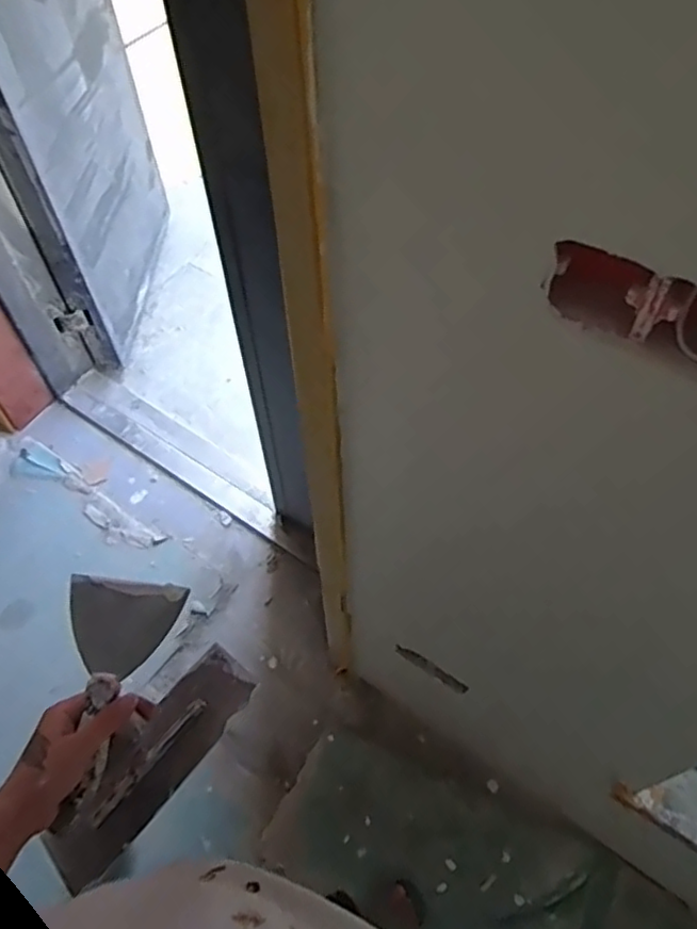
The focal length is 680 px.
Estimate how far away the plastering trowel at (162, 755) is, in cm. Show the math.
Edge pixels: (235, 660), (56, 870)
True size ≈ 27.1 cm
Size in pixels = √((235 - 56)² + (870 - 660)²) = 276 px
Depth = focal length × true size / size in pixels = 680 × 27.1 / 276 = 66.8 cm
